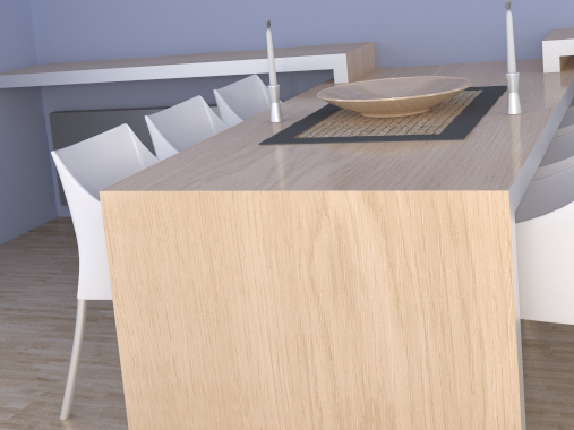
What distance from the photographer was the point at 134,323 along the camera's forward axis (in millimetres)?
2600

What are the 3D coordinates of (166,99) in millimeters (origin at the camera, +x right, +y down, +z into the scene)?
(-602, -583, 5004)

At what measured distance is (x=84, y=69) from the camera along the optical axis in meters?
4.63

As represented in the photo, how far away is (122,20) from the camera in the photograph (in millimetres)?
4971

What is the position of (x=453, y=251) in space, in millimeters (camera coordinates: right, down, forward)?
(361, 78, 2267)

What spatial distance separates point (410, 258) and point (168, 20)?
292 cm

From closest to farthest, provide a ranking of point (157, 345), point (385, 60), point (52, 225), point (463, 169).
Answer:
1. point (463, 169)
2. point (157, 345)
3. point (385, 60)
4. point (52, 225)

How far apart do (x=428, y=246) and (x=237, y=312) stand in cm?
51

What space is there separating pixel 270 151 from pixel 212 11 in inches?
83.5

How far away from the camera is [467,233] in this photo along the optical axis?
2.25 metres

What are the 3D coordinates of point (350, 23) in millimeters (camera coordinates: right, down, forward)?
(289, -876, 4596)

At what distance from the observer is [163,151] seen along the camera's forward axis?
3274 millimetres

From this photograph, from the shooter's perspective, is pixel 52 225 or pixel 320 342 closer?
pixel 320 342

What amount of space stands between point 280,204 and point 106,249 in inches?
19.7

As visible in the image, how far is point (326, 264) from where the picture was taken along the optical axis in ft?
7.79

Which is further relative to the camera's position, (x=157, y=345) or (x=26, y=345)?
(x=26, y=345)

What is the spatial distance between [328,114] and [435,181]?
3.64 feet

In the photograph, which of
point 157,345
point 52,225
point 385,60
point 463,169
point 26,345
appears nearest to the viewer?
point 463,169

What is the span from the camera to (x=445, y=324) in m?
2.32

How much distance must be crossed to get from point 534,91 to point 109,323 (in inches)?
67.5

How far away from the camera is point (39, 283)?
4.24 m

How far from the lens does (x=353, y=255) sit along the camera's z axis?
7.70ft
